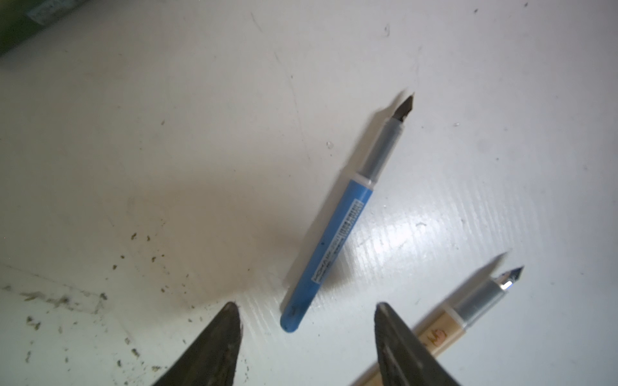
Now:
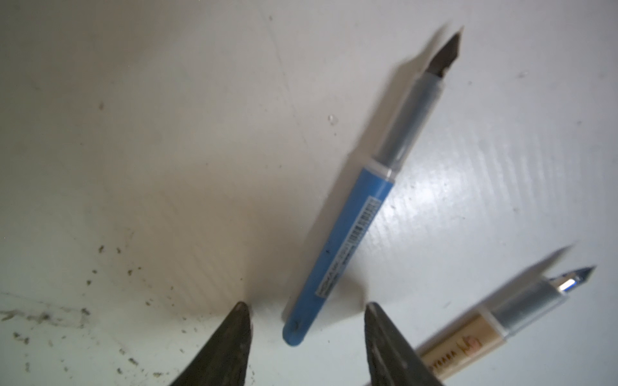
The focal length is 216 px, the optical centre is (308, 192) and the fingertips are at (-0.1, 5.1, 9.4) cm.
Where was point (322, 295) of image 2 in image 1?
[317, 281]
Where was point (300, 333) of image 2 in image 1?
[297, 318]
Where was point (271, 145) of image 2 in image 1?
[284, 159]
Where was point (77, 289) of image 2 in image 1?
[102, 274]
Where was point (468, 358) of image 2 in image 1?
[437, 348]
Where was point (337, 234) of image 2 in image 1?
[330, 229]
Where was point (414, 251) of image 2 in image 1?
[389, 250]
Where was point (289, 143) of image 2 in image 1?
[297, 159]
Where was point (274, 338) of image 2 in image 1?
[271, 328]
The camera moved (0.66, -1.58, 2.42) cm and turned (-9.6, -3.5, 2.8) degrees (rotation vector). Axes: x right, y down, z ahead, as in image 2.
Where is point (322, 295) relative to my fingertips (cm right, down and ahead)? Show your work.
Same point in image 1: (317, 281)
Lens distortion: small
With the camera's turn undone = (317, 281) rotated by (9.6, 3.5, -2.8) degrees = (333, 241)
Shift in y = 241 − 295 = -54 px
Pixels from centre = 241 − 192 = 49 px
Depth = (focal length × move down − pixels from centre × move ahead) / shift = (216 × (-1.58) − 49 × 2.42) / (-54) = (-341.28 − 118.58) / (-54) = -459.86 / (-54) = 8.5 cm
Right of the camera ≈ 0.5 cm
Down from the camera ≈ 3.8 cm
Offset = (right, down, depth) − fingertips = (0.5, 3.8, 8.5) − (-0.1, 5.1, 9.4) = (0.6, -1.3, -0.9) cm
Between the fingers? maybe
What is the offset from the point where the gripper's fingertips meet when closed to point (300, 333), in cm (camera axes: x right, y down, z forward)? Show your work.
Same point in image 1: (297, 318)
Lens distortion: small
With the camera's turn undone = (297, 318) rotated by (9.6, 3.5, -2.8) degrees = (315, 273)
Shift in y = 273 − 333 = -60 px
Pixels from centre = 273 − 192 = 81 px
Depth = (focal length × move down − pixels from centre × move ahead) / shift = (216 × (-1.58) − 81 × 2.42) / (-60) = (-341.28 − 196.02) / (-60) = -537.3 / (-60) = 9.0 cm
Right of the camera ≈ -0.3 cm
Down from the camera ≈ 5.5 cm
Offset = (right, down, depth) − fingertips = (-0.3, 5.5, 9.0) − (-0.1, 5.1, 9.4) = (-0.2, 0.4, -0.4) cm
Between the fingers? yes
